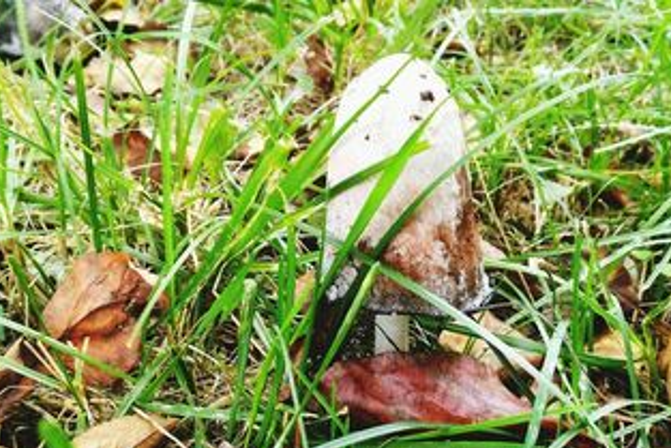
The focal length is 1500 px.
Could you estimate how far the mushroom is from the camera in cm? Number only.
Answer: 49.6
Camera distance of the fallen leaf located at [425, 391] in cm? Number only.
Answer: 50.5
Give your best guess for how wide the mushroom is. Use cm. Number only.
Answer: 4.7
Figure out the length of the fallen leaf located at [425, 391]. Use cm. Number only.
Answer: 9.4
